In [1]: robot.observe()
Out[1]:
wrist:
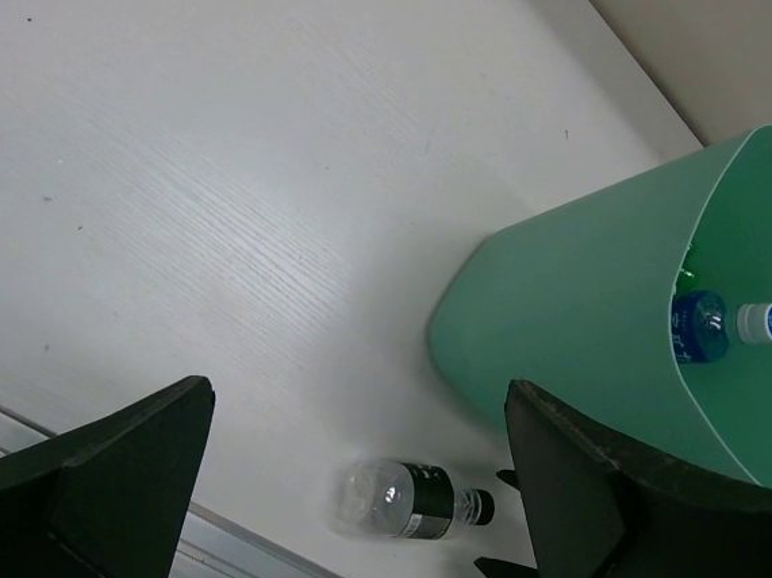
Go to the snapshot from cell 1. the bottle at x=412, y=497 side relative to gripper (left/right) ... Right.
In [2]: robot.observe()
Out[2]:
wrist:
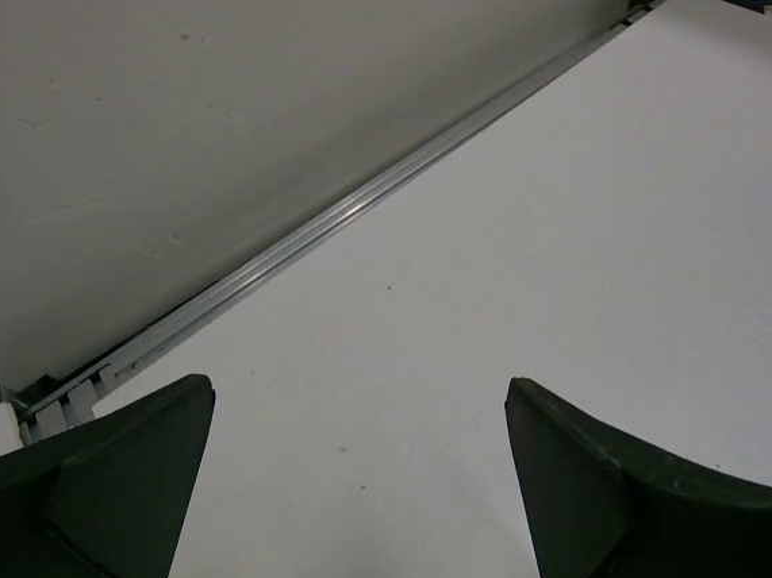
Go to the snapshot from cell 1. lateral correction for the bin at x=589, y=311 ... Right.
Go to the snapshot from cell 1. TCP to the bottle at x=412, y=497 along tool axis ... 8.2 centimeters.
